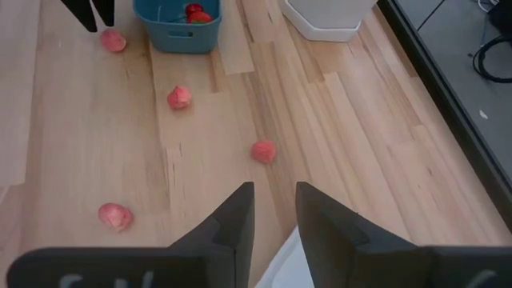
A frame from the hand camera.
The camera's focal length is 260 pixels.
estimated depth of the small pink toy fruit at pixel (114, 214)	246 millimetres
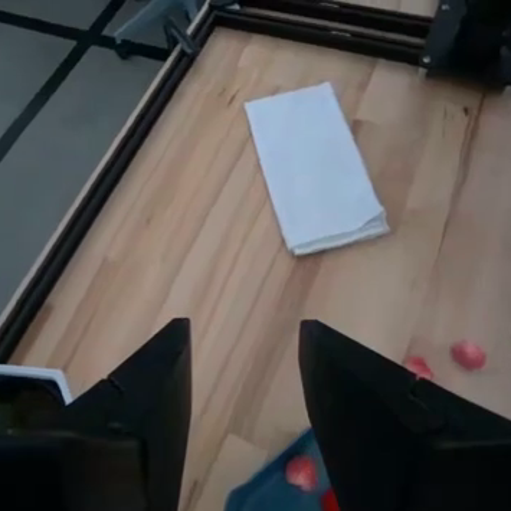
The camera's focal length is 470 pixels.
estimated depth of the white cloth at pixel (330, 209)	534 millimetres
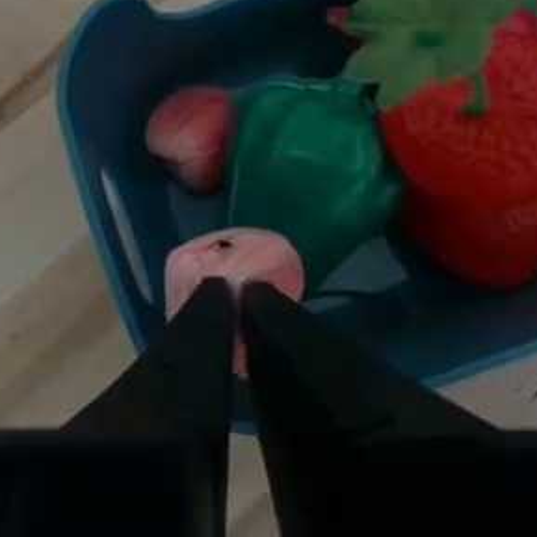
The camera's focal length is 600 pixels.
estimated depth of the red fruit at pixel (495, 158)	127 millimetres
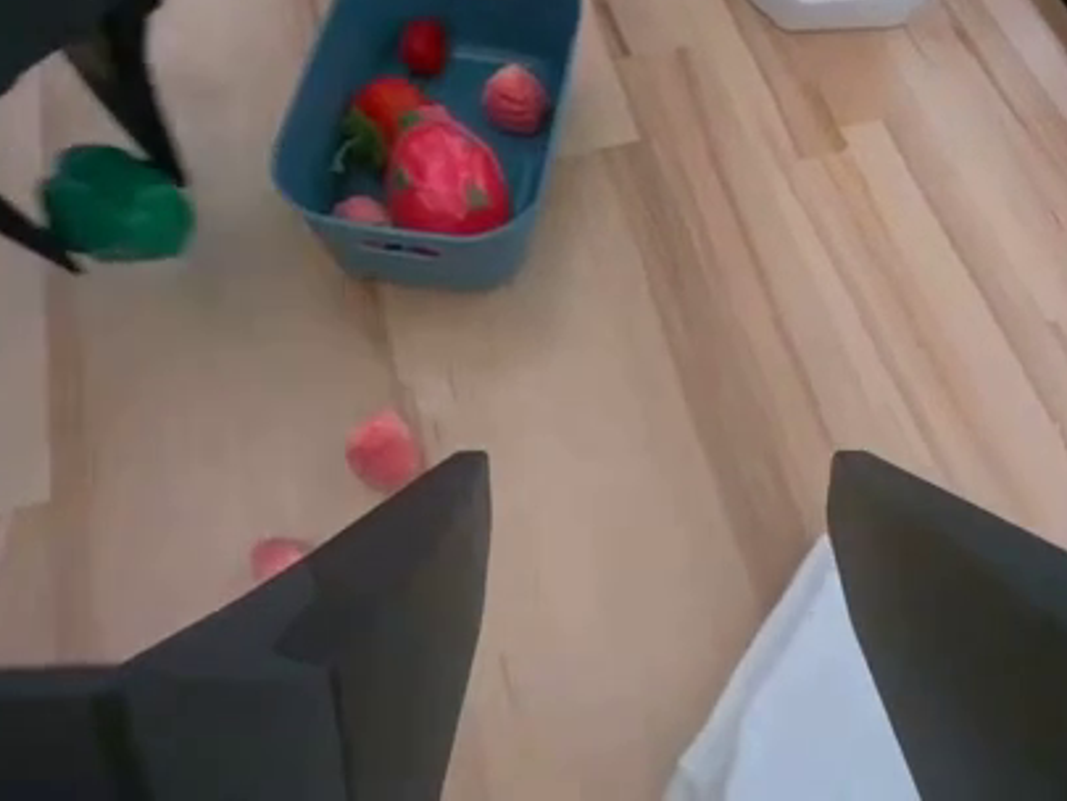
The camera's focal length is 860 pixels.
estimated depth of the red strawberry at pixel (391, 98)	368 millimetres
